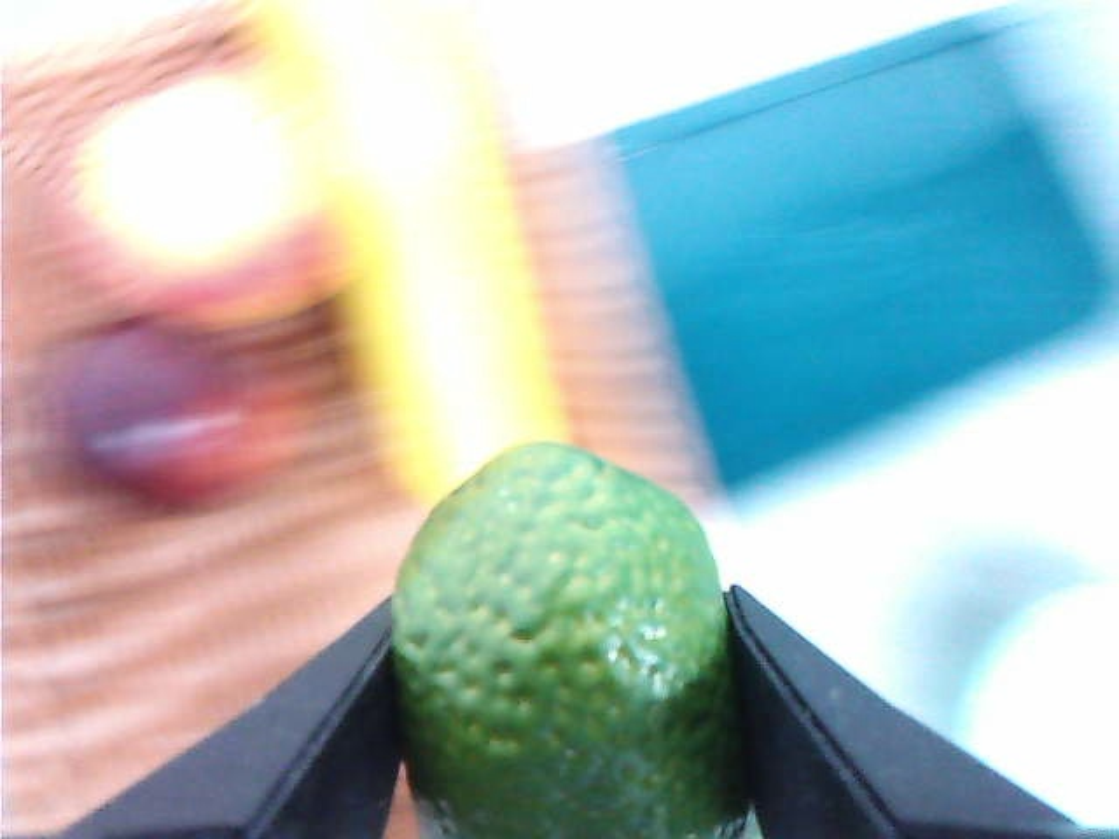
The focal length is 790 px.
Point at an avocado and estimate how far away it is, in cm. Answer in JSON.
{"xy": [560, 638], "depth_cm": 9.0}
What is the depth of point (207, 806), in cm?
7.0
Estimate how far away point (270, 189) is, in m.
0.243
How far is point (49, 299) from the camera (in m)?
0.264
